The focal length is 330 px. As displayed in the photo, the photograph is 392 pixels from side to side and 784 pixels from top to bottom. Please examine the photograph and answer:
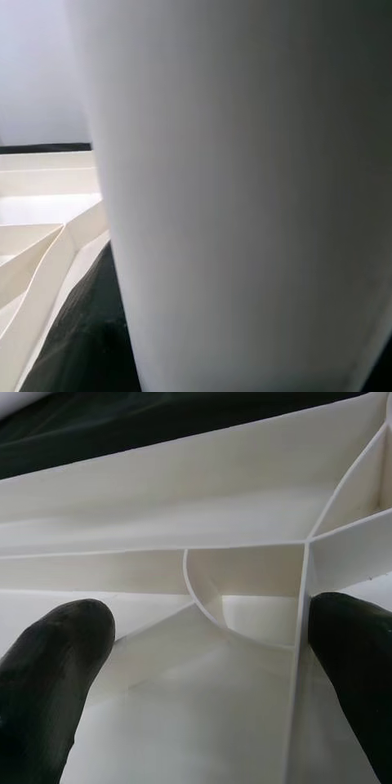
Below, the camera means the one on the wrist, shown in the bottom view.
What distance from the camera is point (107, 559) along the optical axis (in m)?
0.148

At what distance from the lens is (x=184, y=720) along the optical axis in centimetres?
11.6

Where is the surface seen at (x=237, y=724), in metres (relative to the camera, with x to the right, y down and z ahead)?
(0.013, 0.044, 0.107)

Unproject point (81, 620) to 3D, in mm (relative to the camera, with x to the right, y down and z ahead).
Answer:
(-29, 8, 83)

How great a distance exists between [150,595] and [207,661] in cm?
4.5

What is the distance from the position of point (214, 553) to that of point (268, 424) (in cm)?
5.9

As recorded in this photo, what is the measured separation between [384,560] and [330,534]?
0.024m

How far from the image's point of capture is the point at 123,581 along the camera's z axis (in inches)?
6.15

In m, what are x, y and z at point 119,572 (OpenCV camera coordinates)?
(-0.035, -0.007, 0.151)

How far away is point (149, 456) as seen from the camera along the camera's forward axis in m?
0.168

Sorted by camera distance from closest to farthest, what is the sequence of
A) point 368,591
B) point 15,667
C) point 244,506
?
point 15,667
point 368,591
point 244,506

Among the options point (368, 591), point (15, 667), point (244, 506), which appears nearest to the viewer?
point (15, 667)

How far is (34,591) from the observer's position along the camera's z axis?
19.6 centimetres

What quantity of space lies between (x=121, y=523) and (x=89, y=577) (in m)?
0.047

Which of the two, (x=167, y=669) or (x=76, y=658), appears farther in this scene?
(x=167, y=669)

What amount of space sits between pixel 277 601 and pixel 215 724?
49 millimetres

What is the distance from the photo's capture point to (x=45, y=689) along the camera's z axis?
0.200 ft

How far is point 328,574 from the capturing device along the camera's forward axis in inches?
4.29

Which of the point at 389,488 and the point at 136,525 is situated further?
the point at 136,525

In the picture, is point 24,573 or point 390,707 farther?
point 24,573

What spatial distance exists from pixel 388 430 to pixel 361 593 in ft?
0.172

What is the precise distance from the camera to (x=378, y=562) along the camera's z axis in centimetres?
10.6

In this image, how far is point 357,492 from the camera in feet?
0.376
